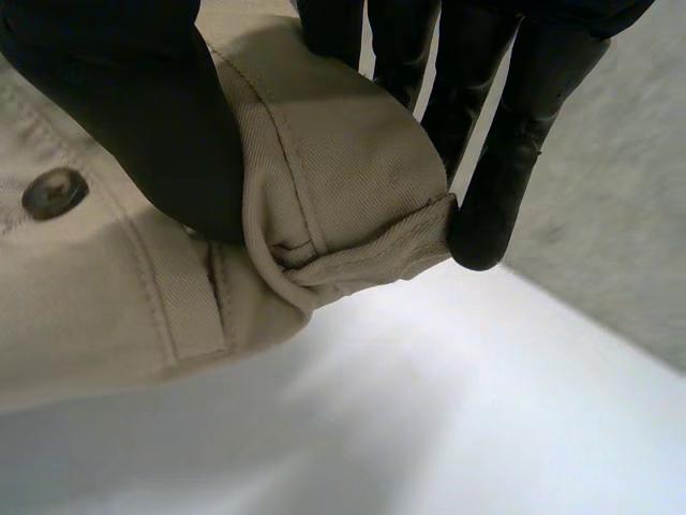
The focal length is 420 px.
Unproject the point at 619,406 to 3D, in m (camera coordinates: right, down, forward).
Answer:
(0.257, 0.140, 0.384)

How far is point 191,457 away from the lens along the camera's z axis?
0.22 m

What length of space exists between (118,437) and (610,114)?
0.58 meters

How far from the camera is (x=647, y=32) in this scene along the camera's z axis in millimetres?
462

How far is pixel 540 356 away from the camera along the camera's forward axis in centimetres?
40.7

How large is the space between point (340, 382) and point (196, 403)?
3.50 inches

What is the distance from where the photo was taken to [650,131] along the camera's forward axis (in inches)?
18.82

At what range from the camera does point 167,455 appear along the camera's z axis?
0.21m

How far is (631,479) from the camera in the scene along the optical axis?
0.983 ft

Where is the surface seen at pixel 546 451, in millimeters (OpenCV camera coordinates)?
(143, 136, 289)

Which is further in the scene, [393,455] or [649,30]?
[649,30]

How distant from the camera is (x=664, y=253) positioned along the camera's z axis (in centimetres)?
49.3

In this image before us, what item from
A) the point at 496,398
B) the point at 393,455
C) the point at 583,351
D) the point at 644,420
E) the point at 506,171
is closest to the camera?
the point at 506,171

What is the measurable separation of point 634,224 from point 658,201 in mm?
36

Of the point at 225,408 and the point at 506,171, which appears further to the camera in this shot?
the point at 225,408

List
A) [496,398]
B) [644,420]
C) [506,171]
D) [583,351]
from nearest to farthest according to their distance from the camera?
1. [506,171]
2. [496,398]
3. [644,420]
4. [583,351]

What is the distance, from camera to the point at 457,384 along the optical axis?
315 millimetres

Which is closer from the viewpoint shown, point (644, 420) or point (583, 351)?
point (644, 420)

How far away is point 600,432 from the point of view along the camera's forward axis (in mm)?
334

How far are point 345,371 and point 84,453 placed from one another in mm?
153

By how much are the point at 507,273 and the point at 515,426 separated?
0.31m

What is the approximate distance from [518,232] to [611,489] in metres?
0.36

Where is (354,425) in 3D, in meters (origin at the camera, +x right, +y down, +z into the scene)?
(0.009, 0.101, 0.249)
